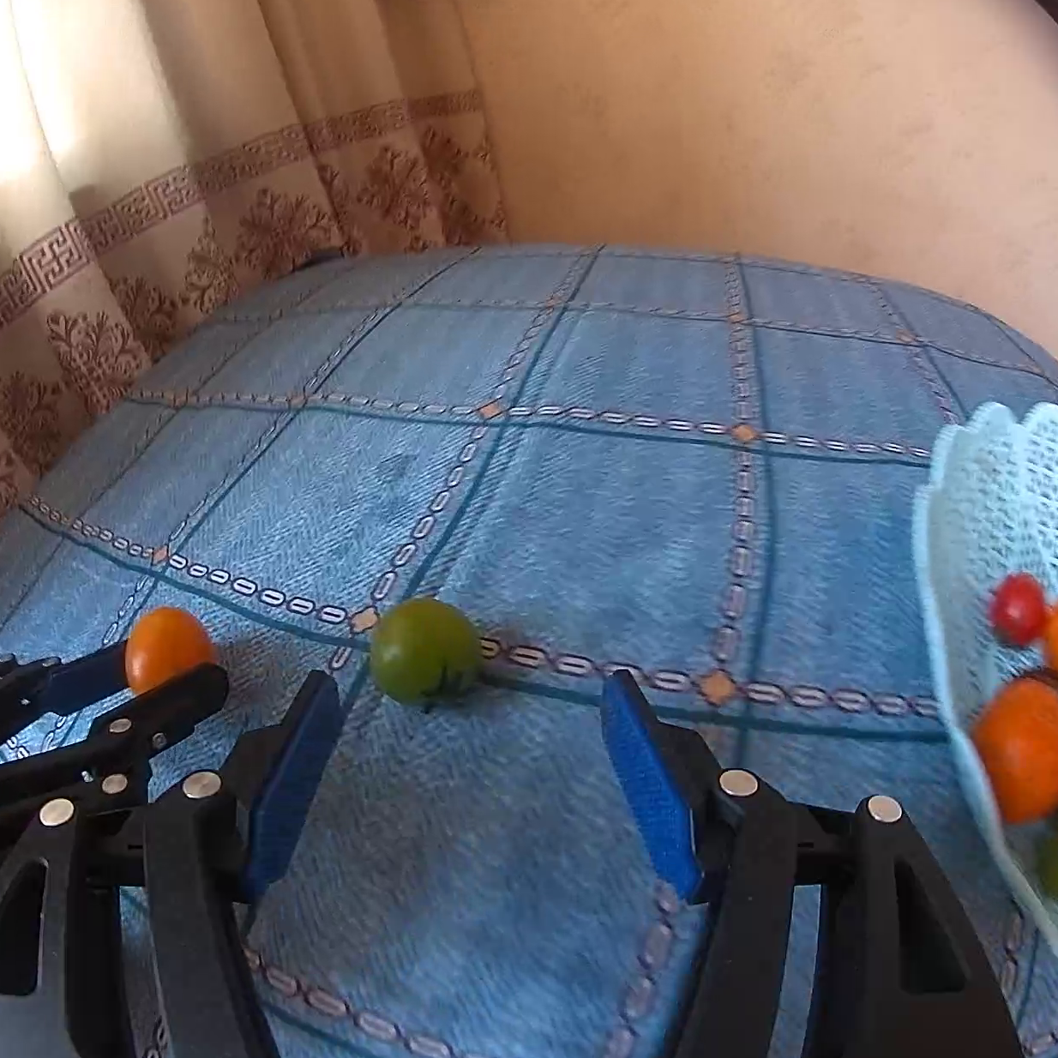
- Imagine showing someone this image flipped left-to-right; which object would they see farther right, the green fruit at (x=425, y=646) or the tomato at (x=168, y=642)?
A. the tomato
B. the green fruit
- A
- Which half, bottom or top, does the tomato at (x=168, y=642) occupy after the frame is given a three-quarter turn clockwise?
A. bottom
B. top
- A
